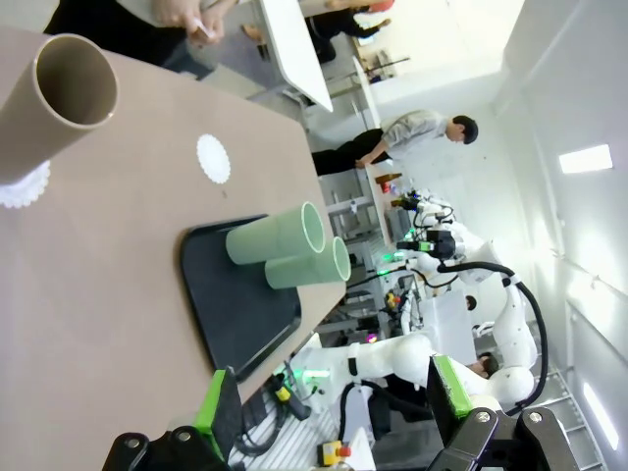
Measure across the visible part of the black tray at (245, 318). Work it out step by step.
True span ≈ 26.2 cm
Edge pixels: (215, 223), (265, 358)
Span in pixels = sqrt((265 - 215)^2 + (358 - 223)^2) = 144 px
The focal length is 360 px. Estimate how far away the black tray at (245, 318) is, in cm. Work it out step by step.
Depth = focal length * true span / span in pixels = 360 * 26.2 / 144 = 65.5 cm
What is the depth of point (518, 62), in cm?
317.4
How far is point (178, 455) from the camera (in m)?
0.079
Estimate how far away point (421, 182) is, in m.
4.916
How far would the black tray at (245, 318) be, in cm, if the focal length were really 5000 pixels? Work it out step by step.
Depth = focal length * true span / span in pixels = 5000 * 26.2 / 144 = 909.7 cm
